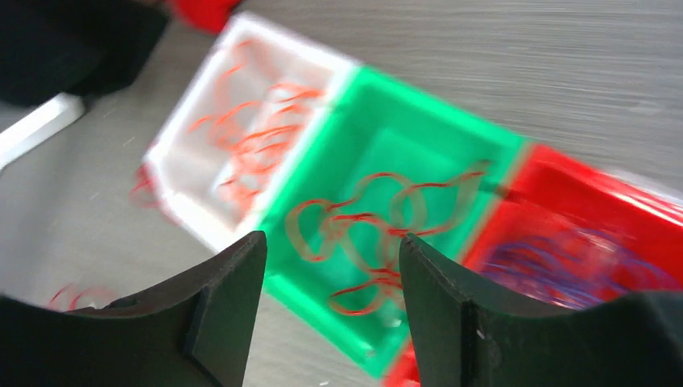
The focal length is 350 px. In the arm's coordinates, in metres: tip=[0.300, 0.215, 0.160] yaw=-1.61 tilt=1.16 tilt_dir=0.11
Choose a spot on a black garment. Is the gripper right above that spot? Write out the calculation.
Black garment: at (76, 43)
Where the gripper would land: (387, 263)
Error right in the picture ≈ -0.213 m
Error up in the picture ≈ 0.162 m
Picture right, in the arm's axes = (cos(yaw), sin(yaw)) = (cos(-1.61), sin(-1.61)) = (-0.039, -0.999)
Picture up, in the arm's axes = (-sin(yaw), cos(yaw)) = (0.999, -0.039)
Move = error right × picture right + error up × picture up = -0.213 × (-0.039, -0.999) + 0.162 × (0.999, -0.039) = (0.170, 0.206) m
New position = tip + move = (0.300, 0.215) + (0.170, 0.206) = (0.470, 0.421) m
Distance to move = √(0.170² + 0.206²) = 0.267 m
Lined up (within 0.02 m)? 0.267 ≥ 0.02, so no
